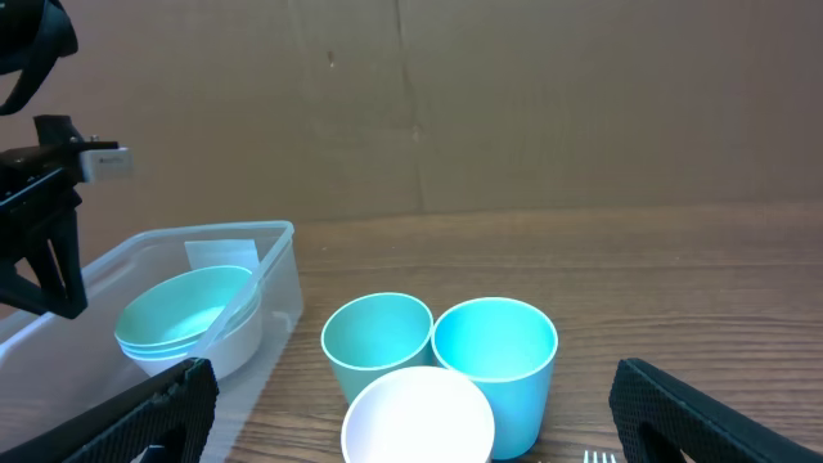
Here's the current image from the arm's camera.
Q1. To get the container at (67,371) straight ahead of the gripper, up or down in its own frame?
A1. down

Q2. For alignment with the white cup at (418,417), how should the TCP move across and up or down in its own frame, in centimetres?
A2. right 0.5 cm, then down 11.3 cm

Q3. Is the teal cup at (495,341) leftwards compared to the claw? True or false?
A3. false

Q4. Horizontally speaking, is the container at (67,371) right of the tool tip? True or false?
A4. false

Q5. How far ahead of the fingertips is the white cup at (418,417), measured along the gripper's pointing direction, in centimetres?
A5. 9.0 cm

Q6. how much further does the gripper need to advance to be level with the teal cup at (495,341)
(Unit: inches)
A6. 6.5 in

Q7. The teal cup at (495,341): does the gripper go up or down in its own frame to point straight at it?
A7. down

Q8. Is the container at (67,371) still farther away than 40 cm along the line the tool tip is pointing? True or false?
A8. false

